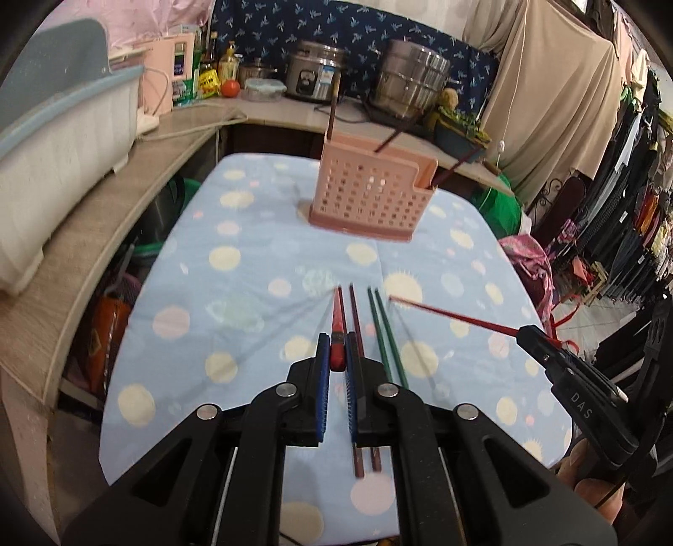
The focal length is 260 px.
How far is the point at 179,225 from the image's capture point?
0.352m

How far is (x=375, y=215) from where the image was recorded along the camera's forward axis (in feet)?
1.332

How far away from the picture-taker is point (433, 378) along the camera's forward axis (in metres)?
0.286

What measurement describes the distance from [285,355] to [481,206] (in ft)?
3.719

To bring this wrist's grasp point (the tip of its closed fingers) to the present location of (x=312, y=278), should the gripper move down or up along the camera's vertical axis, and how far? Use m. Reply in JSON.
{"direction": "up", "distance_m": 0.027}

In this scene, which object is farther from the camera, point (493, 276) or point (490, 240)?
point (490, 240)

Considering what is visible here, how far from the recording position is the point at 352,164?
13.35 inches

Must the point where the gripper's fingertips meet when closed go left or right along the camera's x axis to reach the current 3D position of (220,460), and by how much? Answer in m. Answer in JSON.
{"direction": "left", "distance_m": 0.031}

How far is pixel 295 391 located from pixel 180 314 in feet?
0.839

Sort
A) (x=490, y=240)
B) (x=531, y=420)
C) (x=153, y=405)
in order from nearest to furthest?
(x=153, y=405) < (x=531, y=420) < (x=490, y=240)

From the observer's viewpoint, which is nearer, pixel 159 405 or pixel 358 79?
pixel 159 405

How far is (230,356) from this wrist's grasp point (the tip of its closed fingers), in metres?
0.174

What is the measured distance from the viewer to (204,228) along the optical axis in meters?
0.359

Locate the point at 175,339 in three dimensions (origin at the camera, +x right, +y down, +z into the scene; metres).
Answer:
(-0.181, 0.075, 0.242)

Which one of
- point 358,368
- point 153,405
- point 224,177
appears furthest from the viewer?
point 224,177

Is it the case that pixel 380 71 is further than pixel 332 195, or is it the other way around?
pixel 380 71

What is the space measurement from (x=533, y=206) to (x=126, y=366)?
182.4 cm

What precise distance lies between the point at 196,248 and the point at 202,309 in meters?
0.104

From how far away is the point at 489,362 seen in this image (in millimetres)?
317

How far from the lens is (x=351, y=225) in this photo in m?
0.420

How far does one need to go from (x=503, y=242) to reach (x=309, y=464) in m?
1.187

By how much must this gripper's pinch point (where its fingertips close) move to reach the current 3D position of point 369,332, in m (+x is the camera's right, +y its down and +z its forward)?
(0.040, 0.039, 0.183)

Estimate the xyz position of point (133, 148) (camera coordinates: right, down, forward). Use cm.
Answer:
(-41.9, -25.5, 36.0)

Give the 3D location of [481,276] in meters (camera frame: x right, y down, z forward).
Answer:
(0.274, 0.008, 0.439)

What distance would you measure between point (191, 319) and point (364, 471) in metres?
0.251

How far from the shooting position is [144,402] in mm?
185

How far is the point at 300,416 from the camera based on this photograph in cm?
6.8
